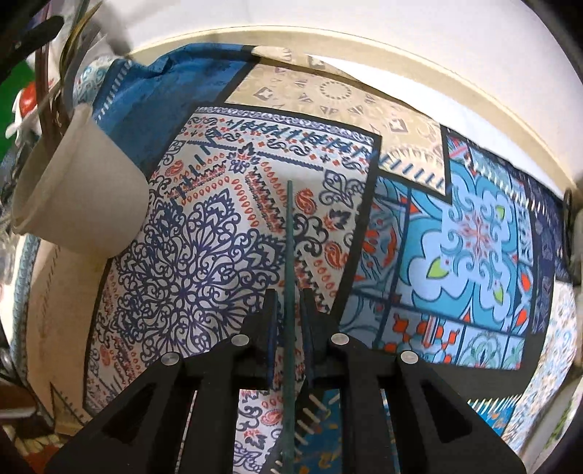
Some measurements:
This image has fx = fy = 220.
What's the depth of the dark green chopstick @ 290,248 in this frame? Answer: 13.5 cm
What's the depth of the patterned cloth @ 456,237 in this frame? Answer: 12.9 cm
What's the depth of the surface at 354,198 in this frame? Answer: 14.3 cm
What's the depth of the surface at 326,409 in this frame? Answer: 10.7 cm
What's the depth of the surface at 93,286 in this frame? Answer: 13.8 cm
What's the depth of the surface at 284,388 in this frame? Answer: 11.0 cm
